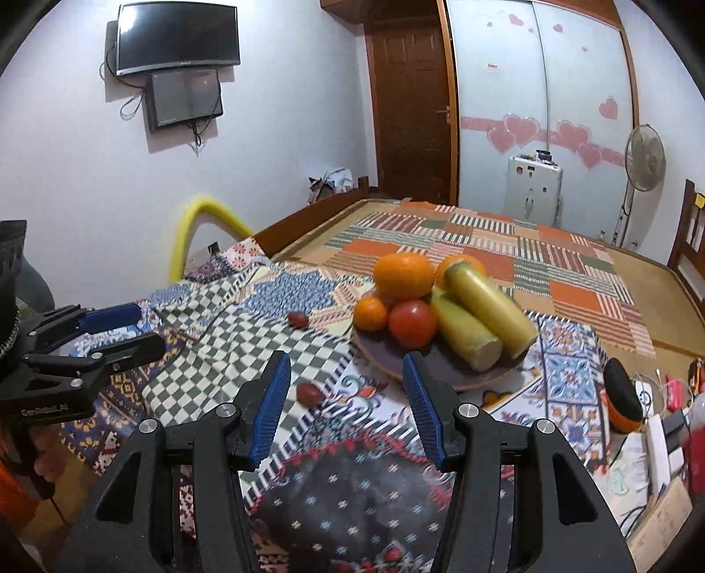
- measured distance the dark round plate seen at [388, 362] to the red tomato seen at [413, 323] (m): 0.042
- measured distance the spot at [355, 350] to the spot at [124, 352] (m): 0.218
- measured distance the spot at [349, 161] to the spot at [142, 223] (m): 1.966
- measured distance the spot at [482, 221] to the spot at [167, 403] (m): 1.237
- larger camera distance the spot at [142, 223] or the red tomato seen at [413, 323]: spot at [142, 223]
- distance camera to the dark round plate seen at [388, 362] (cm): 24.3
